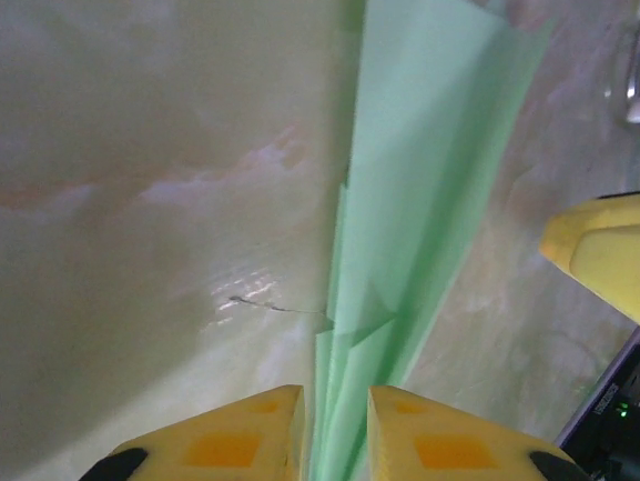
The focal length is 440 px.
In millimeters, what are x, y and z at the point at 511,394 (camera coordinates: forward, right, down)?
(238, 107, 86)

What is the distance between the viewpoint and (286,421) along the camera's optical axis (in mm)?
73

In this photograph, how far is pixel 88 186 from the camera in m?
0.08

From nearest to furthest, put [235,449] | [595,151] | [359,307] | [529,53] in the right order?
[235,449] < [359,307] < [529,53] < [595,151]

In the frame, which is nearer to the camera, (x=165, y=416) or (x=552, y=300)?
(x=165, y=416)

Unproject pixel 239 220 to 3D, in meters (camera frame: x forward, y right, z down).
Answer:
(0.105, -0.019, -0.005)

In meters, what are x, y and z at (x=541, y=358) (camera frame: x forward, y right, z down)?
(0.257, 0.133, 0.071)

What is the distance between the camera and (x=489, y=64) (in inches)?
6.19

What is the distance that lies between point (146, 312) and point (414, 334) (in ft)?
0.33

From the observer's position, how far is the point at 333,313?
5.22 inches

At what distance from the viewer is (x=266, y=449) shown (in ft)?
0.21

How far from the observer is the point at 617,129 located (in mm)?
256

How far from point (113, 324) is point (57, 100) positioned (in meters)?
0.04

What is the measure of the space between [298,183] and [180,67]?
4.0cm

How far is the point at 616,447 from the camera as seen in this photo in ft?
1.13

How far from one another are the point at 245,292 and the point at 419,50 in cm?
8.9

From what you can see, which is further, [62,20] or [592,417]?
[592,417]

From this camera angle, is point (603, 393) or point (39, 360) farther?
point (603, 393)

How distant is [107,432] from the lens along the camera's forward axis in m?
0.10

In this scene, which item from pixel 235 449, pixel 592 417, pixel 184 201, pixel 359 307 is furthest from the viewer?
pixel 592 417

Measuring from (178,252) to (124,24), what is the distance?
4.6 cm

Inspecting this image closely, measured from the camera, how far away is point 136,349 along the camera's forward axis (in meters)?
0.10
